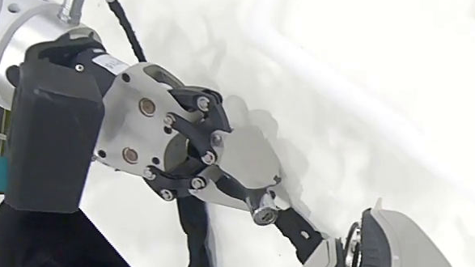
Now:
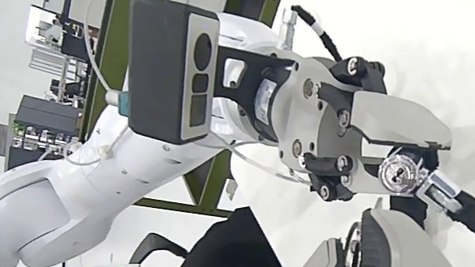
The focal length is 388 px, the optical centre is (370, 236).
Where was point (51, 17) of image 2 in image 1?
out of view
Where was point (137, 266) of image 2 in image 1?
out of view
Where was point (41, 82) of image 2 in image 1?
out of view
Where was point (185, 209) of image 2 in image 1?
out of view
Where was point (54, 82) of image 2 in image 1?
out of view
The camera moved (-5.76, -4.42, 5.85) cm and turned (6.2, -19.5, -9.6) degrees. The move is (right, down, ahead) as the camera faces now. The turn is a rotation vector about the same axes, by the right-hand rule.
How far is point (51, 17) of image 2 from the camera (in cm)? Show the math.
In image 1: out of view, so can't triangulate
Depth ≈ 445.5 cm
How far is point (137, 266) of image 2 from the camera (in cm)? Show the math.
In image 1: out of view, so can't triangulate
Depth ≈ 90.0 cm
